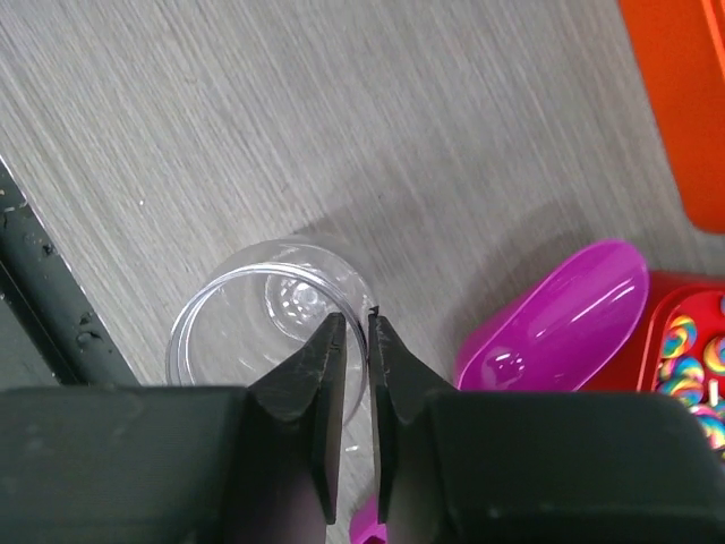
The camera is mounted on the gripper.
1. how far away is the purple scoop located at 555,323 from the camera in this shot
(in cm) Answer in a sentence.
I'd say 23.3 centimeters.
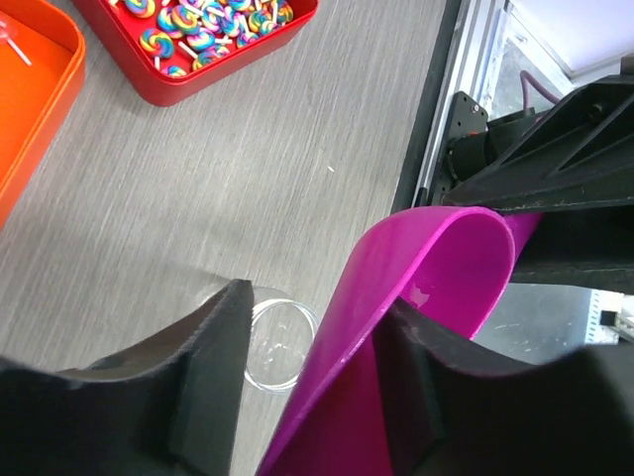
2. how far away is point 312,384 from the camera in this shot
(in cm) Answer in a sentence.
I'd say 10.3 centimeters.
